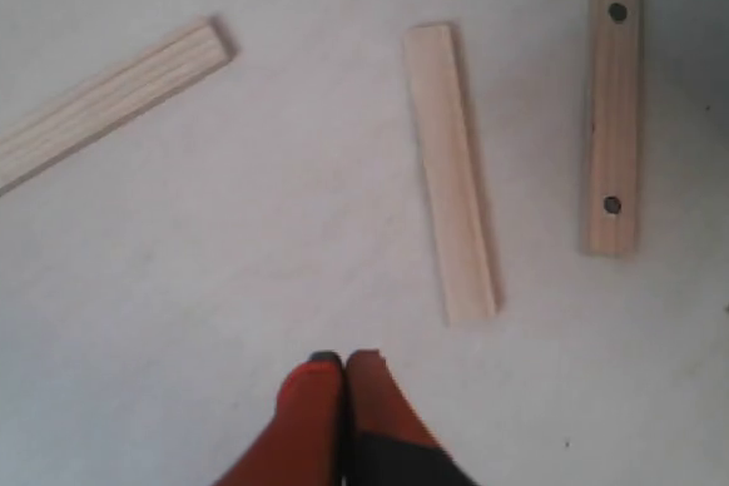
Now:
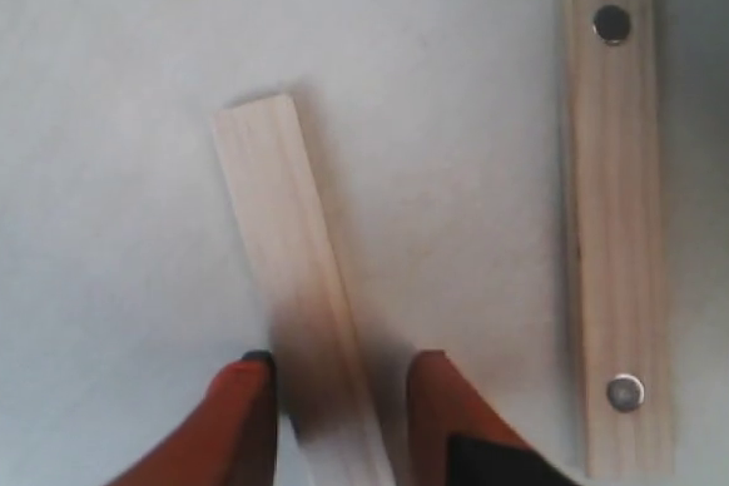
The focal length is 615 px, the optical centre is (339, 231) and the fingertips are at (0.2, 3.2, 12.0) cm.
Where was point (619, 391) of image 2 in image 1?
[610, 203]
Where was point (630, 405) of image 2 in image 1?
[615, 210]
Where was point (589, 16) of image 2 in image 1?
[606, 7]
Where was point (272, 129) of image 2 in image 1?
[436, 45]
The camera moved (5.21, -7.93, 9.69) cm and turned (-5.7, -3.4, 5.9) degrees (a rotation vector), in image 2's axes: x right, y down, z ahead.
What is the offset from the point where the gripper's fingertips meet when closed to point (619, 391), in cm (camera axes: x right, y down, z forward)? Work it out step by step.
Match in image 1: (610, 203)
Lens distortion: small
Corrected for the turn = (610, 203) rotated by (5.7, 3.4, -5.9) degrees = (651, 109)
Shift in y = 109 − 391 = -282 px
Pixels from centre = 109 − 231 = -122 px
Depth = (focal length × move down − pixels from centre × move ahead) ÷ shift = (615 × (-7.93) − (-122) × 9.69) ÷ (-282) = (-4876.95 − (-1182.18)) ÷ (-282) = -3694.77 ÷ (-282) = 13.1 cm
Right of the camera = (x − centre x) × depth ÷ focal length = (619 − 339) × 13.1 ÷ 615 = 6.0 cm
Down from the camera = (y − centre y) × depth ÷ focal length = (391 − 231) × 13.1 ÷ 615 = 3.4 cm
Offset = (right, down, depth) − fingertips = (6.0, 3.4, 13.1) − (0.2, 3.2, 12.0) = (5.8, 0.2, 1.1) cm
Between the fingers? no
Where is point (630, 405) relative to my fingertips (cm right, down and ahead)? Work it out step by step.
Match in image 1: (615, 210)
Lens distortion: small
Corrected for the turn = (615, 210) rotated by (5.7, 3.4, -5.9) degrees = (656, 115)
Shift in y = 115 − 405 = -290 px
Pixels from centre = 115 − 231 = -116 px
Depth = (focal length × move down − pixels from centre × move ahead) ÷ shift = (615 × (-7.93) − (-116) × 9.69) ÷ (-290) = (-4876.95 − (-1124.04)) ÷ (-290) = -3752.91 ÷ (-290) = 12.9 cm
Right of the camera = (x − centre x) × depth ÷ focal length = (630 − 339) × 12.9 ÷ 615 = 6.1 cm
Down from the camera = (y − centre y) × depth ÷ focal length = (405 − 231) × 12.9 ÷ 615 = 3.6 cm
Offset = (right, down, depth) − fingertips = (6.1, 3.6, 12.9) − (0.2, 3.2, 12.0) = (5.9, 0.4, 0.9) cm
Between the fingers? no
